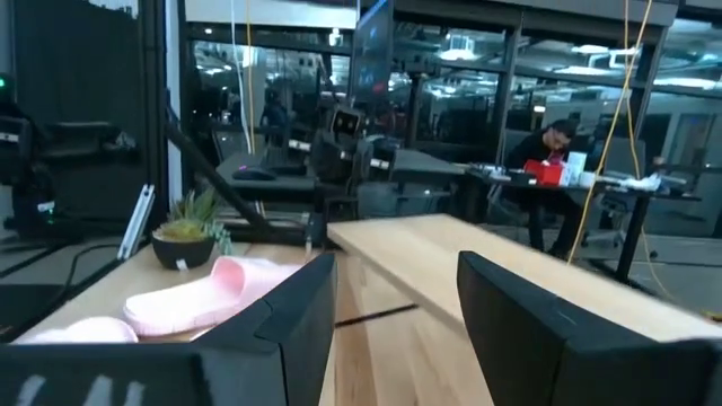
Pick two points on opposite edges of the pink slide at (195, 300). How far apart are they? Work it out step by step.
Actual size ≈ 19.5 cm
Opposite edges: (134, 328), (277, 264)
Size in the image = √((277 − 134)² + (328 − 264)²) = 157 px
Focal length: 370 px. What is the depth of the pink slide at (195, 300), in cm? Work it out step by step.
Depth = focal length × actual size ÷ size in the image = 370 × 19.5 ÷ 157 = 46.0 cm
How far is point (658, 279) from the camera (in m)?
3.123
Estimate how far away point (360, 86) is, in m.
1.402
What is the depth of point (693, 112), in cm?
391.1
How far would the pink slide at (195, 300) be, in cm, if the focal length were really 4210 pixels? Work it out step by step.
Depth = focal length × actual size ÷ size in the image = 4210 × 19.5 ÷ 157 = 522.9 cm
